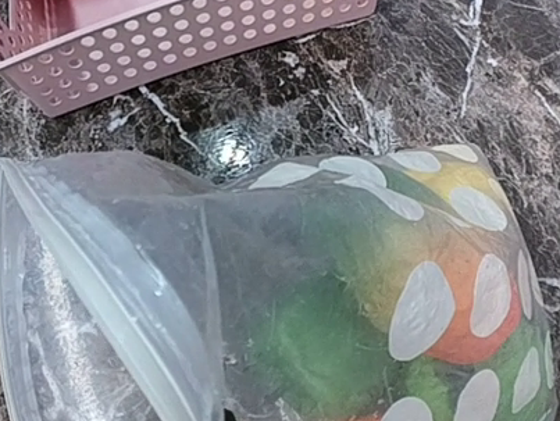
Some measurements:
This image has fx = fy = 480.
(1) Where along the depth axis is the spot at pixel 348,54, counting from the camera?
Solution: 13.4 inches
(2) is the spot at pixel 510,178 closer than 6 inches to the camera
Solution: Nope
(3) what depth is the spot at pixel 487,141 at
Solution: 12.4 inches
(4) In terms of distance to the camera, which is greater: the spot at pixel 217,25 or the spot at pixel 407,18?
Solution: The spot at pixel 407,18
(5) Tell me the distance from the viewpoint to the spot at pixel 450,84.
Solution: 13.0 inches
